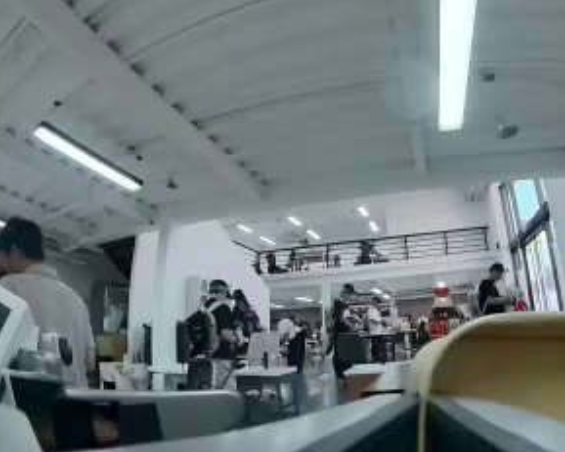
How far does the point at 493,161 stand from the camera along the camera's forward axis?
2.463 meters

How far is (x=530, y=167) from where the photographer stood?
2.264m

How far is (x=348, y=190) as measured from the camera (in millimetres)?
3188

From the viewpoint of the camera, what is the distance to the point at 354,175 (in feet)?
10.385

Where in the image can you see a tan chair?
[564,374]
